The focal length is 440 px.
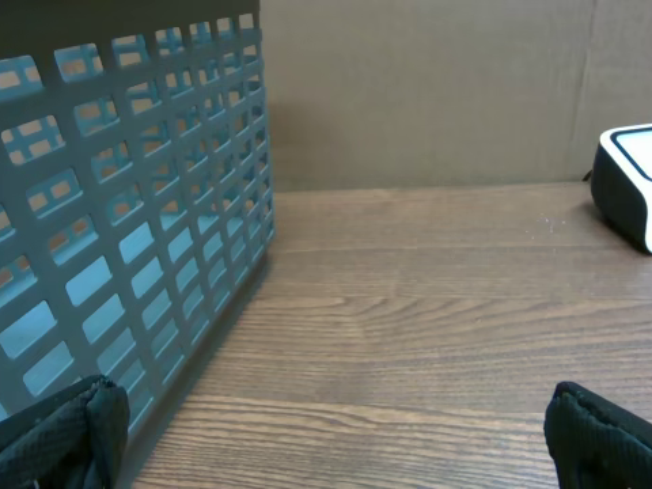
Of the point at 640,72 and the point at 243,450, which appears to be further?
the point at 640,72

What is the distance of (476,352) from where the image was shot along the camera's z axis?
33.0 cm

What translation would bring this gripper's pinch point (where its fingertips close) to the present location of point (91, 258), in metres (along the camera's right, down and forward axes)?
(-0.109, -0.027, 0.111)

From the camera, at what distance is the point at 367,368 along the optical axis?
329 millimetres

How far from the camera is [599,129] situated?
535 mm

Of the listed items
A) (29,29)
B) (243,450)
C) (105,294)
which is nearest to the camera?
(29,29)

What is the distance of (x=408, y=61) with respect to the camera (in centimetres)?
54.1

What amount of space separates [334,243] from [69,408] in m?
0.425

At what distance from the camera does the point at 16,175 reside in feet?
0.554

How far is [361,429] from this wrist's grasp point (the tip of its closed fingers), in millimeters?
207

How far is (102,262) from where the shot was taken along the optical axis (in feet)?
0.754

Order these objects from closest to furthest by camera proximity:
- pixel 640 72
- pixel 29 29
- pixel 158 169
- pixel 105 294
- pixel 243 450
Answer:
pixel 29 29 < pixel 105 294 < pixel 158 169 < pixel 243 450 < pixel 640 72

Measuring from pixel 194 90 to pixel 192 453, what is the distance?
231mm

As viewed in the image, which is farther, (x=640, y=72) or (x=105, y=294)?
(x=640, y=72)

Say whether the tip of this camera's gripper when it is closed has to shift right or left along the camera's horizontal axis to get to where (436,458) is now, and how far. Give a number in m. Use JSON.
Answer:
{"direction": "right", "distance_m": 0.066}

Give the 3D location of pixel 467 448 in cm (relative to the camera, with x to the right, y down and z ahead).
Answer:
(8.5, 12.3, 26.3)

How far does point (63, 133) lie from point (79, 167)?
16 millimetres

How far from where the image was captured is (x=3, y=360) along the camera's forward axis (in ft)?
0.561

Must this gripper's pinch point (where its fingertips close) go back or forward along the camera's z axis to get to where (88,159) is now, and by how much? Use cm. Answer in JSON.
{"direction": "forward", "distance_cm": 10.4}

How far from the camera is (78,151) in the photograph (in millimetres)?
194

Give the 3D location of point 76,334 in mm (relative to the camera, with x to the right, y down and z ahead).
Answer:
(-114, 41, 202)

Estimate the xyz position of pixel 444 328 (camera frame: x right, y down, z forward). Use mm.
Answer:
(97, 68, 357)

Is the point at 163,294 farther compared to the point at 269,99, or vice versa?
the point at 269,99

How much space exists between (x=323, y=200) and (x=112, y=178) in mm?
408

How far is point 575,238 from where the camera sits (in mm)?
449

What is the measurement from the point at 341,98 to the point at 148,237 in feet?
1.308

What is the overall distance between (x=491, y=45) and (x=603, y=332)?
352mm
